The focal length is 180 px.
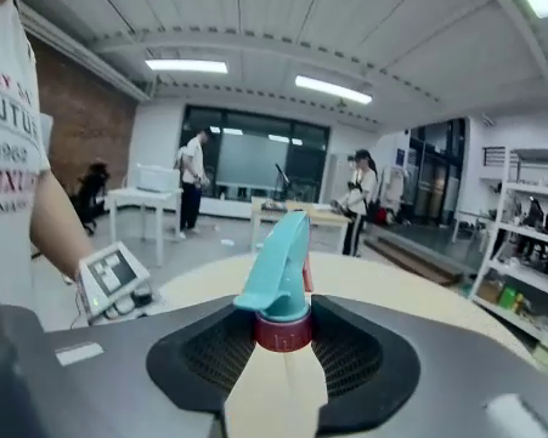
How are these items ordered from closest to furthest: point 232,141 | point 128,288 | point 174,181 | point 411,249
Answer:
point 128,288 < point 174,181 < point 411,249 < point 232,141

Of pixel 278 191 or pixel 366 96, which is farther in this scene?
pixel 278 191

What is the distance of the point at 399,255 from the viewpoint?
293.0 centimetres

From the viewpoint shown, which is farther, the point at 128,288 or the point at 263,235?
the point at 263,235

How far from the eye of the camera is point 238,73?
2.682 metres

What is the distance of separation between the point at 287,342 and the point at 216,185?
4461mm

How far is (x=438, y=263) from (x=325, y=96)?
3.642 m

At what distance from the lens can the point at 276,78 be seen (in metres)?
2.727

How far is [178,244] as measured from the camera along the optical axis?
2518 mm

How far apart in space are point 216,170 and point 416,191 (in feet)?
18.415

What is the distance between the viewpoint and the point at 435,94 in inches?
76.38

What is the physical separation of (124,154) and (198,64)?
2.773 metres

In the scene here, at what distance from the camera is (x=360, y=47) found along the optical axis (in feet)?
5.157

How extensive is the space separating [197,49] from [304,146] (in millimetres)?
3074

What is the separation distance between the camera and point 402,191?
4316mm

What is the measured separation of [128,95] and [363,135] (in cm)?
558.7

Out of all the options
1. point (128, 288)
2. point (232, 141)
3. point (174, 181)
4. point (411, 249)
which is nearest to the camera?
point (128, 288)

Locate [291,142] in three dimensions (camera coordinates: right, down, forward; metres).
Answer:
(0.406, -1.864, 4.227)

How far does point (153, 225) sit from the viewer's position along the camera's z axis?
304.7 cm

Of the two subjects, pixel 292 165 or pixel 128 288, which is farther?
pixel 292 165

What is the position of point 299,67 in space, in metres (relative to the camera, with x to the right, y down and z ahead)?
(0.374, -2.338, 2.285)

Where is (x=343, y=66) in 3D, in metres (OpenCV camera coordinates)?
(0.913, -2.035, 1.882)

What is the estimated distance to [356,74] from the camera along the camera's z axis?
193.2 centimetres
